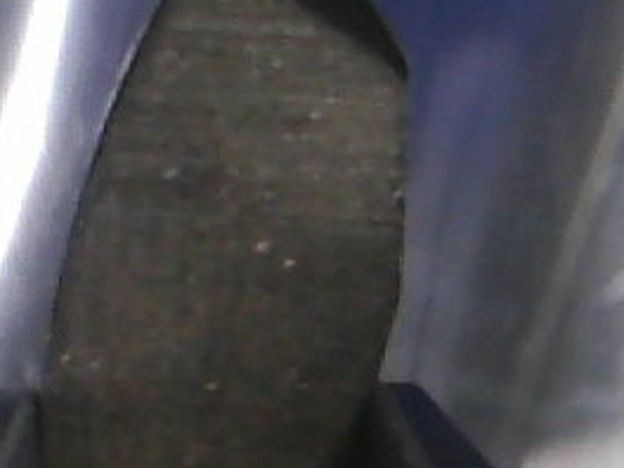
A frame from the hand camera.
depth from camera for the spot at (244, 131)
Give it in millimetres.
116 millimetres
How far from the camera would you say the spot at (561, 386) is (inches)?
10.7 inches
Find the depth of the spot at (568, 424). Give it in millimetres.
271 millimetres
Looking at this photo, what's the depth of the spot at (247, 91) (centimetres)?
11.6 centimetres
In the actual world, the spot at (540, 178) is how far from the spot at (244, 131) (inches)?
7.1 inches
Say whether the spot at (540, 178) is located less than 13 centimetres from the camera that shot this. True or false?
false
